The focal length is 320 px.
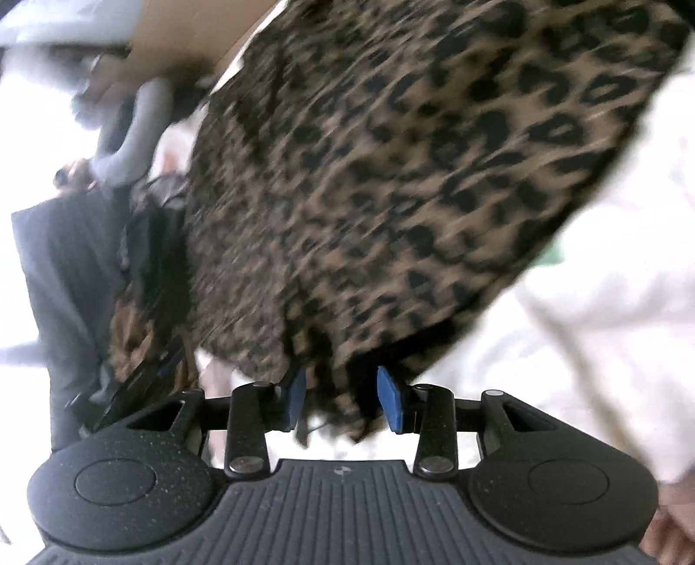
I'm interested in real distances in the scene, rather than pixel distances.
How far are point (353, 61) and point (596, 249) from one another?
0.673 ft

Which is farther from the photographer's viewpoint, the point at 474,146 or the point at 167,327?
the point at 167,327

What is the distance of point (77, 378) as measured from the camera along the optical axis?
1.923 ft

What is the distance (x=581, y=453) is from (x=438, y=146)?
6.29 inches

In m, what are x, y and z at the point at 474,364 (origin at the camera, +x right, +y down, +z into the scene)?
(0.066, 0.039, 0.149)

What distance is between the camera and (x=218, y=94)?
37.6 cm

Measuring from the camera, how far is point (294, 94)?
0.786ft

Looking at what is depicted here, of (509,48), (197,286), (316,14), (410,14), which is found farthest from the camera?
(197,286)

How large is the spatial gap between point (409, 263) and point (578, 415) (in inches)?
4.76

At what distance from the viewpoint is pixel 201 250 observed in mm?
413

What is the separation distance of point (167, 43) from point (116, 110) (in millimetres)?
260

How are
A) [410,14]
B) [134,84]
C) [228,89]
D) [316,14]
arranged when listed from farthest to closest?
1. [134,84]
2. [228,89]
3. [316,14]
4. [410,14]

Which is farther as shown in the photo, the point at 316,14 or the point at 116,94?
the point at 116,94

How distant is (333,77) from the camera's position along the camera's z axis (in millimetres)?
211

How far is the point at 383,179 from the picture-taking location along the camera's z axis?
19.2cm

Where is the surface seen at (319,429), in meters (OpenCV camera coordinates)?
(-0.018, 0.115, 0.244)

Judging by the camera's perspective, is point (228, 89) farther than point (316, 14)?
Yes

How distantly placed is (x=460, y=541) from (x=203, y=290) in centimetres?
44.5

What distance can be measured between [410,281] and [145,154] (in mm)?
647

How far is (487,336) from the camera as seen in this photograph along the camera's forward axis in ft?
0.473

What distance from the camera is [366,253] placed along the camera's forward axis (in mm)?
204

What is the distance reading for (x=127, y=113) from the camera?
580mm

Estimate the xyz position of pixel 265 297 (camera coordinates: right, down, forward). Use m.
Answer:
(-0.069, 0.010, 0.288)
